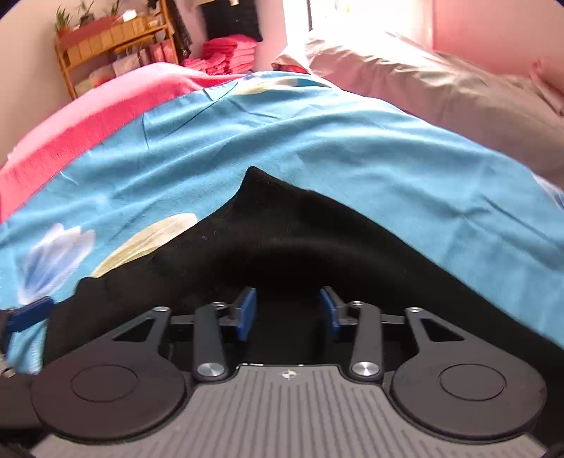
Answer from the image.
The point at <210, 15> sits 1.39 m from the camera.
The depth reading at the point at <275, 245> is 0.18 m.
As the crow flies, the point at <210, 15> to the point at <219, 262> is 2.04 m.
